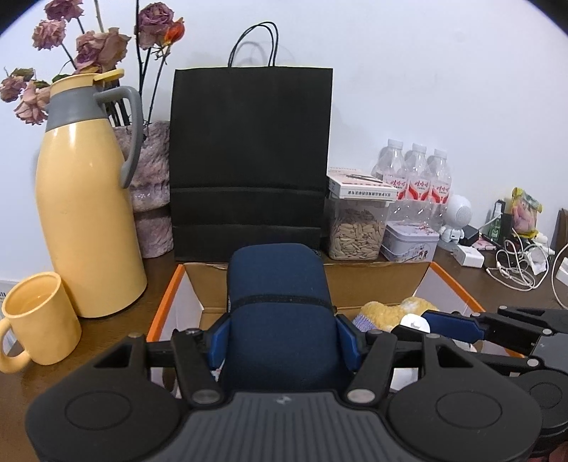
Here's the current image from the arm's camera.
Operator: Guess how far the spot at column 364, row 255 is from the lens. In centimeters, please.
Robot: The camera is 46.6 cm from the spot at column 364, row 255.
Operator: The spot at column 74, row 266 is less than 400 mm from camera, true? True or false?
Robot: True.
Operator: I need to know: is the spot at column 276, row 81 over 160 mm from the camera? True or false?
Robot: True.
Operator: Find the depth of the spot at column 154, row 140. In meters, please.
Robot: The camera is 0.352 m from the spot at column 154, row 140.
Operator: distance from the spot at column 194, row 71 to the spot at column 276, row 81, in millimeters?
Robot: That's roughly 131 mm.
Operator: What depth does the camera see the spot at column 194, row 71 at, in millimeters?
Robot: Roughly 316 mm from the viewpoint.
